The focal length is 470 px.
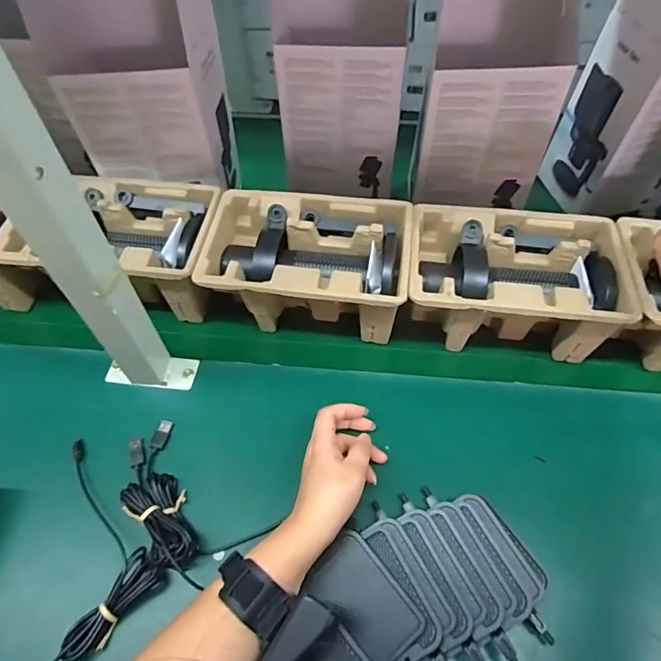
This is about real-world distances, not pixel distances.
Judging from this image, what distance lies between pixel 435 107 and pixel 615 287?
10.71 inches

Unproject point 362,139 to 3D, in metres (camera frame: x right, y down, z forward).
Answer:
(0.041, -0.246, 0.602)

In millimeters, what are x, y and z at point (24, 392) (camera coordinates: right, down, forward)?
(-367, 74, 560)

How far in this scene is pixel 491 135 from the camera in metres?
0.55

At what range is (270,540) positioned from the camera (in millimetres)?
389

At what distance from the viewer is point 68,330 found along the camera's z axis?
22.88 inches

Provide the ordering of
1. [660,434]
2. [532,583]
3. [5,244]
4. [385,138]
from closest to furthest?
[532,583] < [660,434] < [5,244] < [385,138]

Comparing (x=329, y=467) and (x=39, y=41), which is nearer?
(x=329, y=467)

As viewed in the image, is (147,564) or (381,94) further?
(381,94)

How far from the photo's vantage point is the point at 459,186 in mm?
608

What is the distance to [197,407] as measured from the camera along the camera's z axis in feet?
1.72

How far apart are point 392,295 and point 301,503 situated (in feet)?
0.73

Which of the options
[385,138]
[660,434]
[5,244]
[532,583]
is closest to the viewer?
[532,583]

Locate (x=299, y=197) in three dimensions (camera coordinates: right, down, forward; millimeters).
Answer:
(-36, -157, 549)

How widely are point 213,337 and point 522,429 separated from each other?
1.231ft

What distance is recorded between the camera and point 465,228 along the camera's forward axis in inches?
21.15

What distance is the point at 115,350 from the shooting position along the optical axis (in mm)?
469

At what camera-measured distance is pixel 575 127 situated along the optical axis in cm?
64.0

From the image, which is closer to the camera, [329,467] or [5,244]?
[329,467]

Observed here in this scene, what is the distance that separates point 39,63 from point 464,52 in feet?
1.52

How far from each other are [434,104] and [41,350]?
548 millimetres

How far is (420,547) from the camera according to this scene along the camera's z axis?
16.17 inches

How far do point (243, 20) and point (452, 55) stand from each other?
376 millimetres
